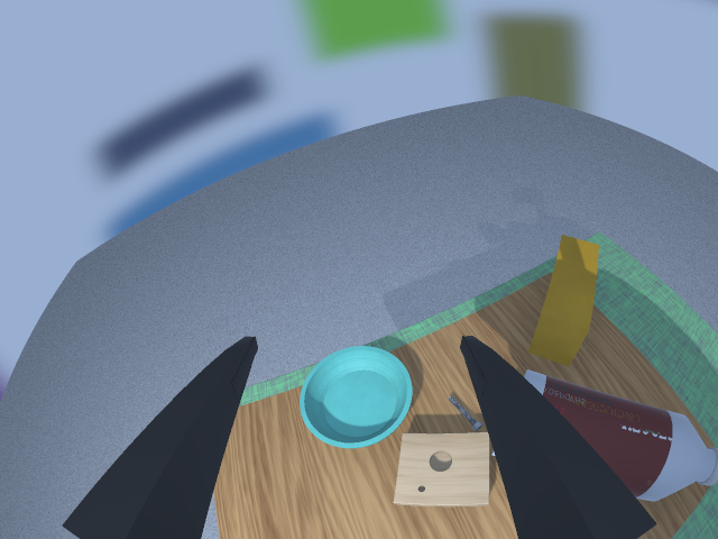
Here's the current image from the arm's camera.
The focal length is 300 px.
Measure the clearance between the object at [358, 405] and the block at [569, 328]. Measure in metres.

0.12

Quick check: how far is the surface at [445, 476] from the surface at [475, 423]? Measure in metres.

0.05

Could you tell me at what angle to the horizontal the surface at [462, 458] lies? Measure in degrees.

0

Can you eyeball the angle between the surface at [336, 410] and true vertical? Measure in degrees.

90

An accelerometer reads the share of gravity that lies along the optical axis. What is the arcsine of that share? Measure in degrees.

39

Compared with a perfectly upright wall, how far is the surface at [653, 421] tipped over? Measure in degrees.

74

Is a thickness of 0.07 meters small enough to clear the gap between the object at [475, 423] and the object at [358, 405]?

no

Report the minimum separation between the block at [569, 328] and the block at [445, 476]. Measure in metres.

0.09

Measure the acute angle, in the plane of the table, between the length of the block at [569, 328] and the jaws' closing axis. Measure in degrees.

52

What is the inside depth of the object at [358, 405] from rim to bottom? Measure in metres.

0.02

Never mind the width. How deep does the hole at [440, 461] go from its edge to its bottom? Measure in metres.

0.01

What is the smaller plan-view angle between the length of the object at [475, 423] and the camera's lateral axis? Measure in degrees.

60

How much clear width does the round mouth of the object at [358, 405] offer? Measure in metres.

0.09

